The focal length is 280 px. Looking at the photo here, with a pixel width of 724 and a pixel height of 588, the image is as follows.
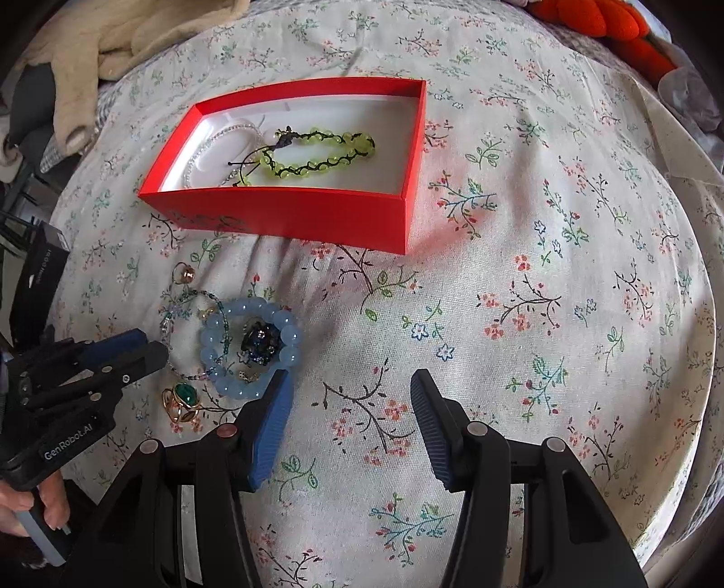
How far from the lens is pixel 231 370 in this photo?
6.24 inches

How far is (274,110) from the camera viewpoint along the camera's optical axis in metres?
0.154

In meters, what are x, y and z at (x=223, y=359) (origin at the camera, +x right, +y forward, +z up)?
(-0.083, 0.161, -0.034)

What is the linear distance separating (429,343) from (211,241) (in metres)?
0.165

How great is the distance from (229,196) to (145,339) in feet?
0.423

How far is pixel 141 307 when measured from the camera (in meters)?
0.178

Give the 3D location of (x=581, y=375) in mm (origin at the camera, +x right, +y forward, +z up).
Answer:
(141, 125, -43)

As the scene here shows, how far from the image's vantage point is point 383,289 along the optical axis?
14.9cm

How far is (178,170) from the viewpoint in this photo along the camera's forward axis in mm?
160

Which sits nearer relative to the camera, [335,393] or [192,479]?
[192,479]

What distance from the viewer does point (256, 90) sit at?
0.467ft

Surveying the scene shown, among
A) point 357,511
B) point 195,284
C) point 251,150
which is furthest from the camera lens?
point 195,284

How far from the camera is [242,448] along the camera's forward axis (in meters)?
0.070

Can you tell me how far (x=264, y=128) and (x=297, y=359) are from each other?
6.04 inches

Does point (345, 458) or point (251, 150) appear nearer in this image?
point (345, 458)

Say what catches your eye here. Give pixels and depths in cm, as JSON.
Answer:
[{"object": "red box", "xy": [289, 217], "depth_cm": 14.0}, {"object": "bedspread", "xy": [520, 253], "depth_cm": 14.4}]

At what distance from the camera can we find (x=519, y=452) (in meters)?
0.066

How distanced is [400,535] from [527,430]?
9.3 cm
